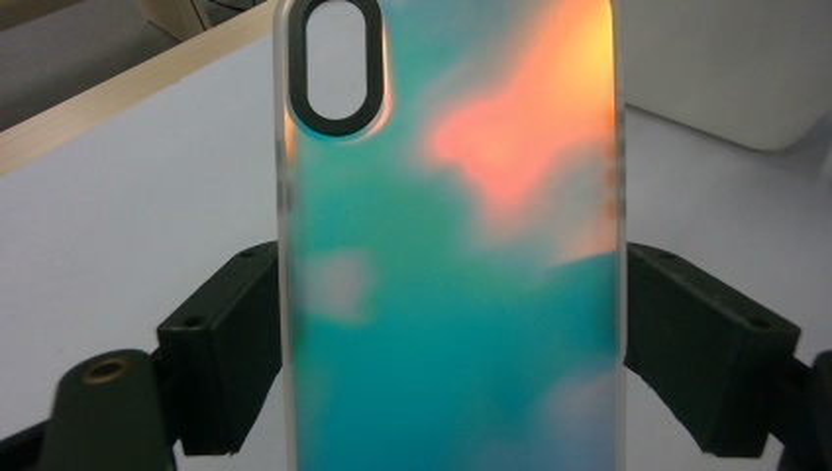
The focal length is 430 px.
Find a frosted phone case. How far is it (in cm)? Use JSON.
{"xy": [448, 191], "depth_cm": 7.5}
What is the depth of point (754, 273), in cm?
21.8
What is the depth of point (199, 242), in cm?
24.6
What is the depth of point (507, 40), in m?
0.075
